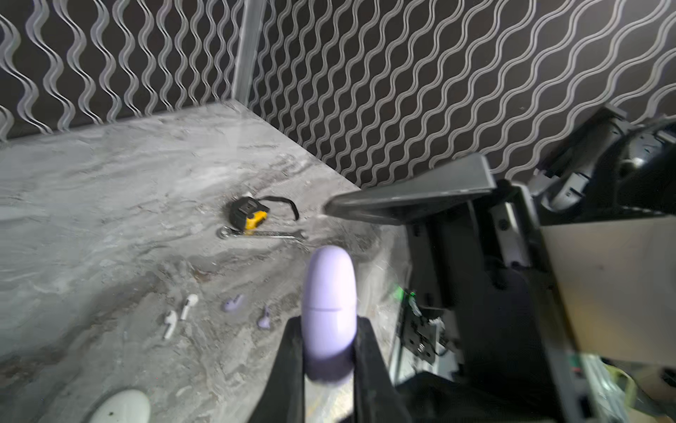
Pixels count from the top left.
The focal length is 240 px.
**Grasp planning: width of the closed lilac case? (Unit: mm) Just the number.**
19

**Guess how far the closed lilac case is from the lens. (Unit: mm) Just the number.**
81

